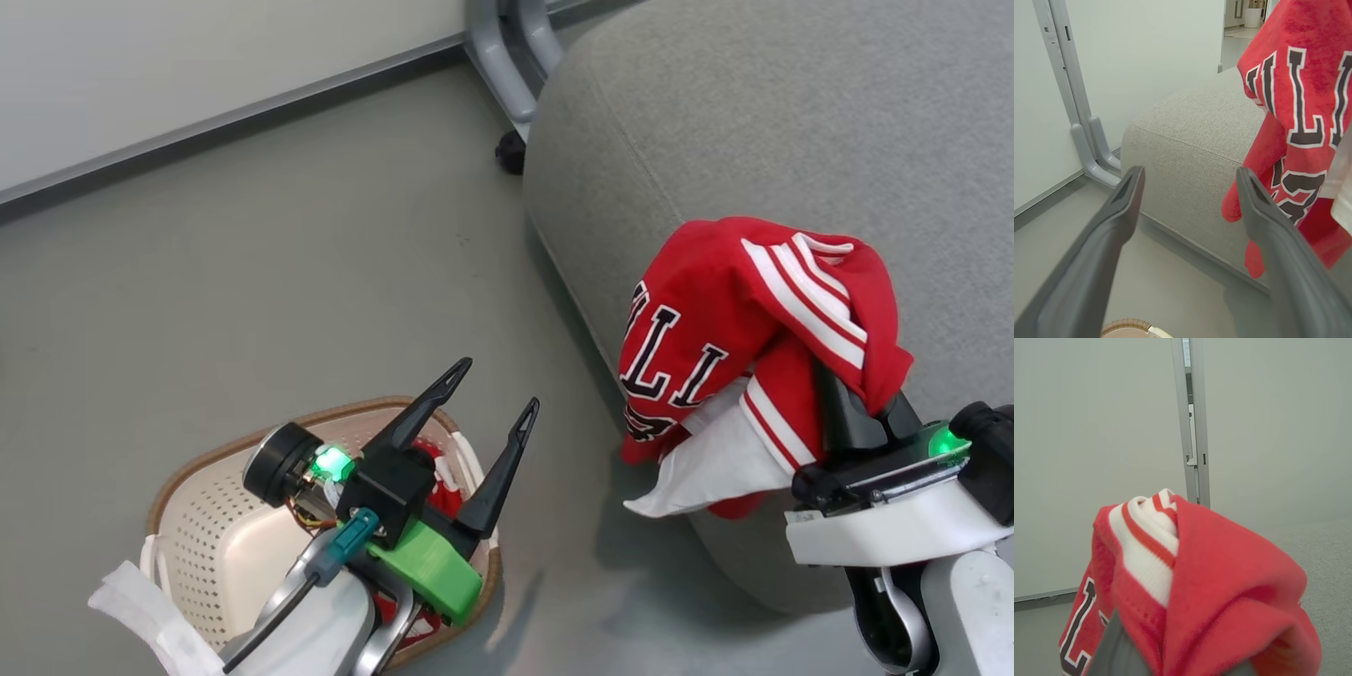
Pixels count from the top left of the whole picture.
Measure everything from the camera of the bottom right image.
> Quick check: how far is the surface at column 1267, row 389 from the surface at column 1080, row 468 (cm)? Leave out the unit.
62.5
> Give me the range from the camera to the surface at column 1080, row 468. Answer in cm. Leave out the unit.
68.8
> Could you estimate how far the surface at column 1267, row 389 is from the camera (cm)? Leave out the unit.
72.1
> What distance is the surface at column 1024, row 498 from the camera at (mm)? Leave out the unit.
681
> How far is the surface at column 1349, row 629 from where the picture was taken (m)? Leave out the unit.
0.278
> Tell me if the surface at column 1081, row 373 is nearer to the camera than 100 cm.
yep
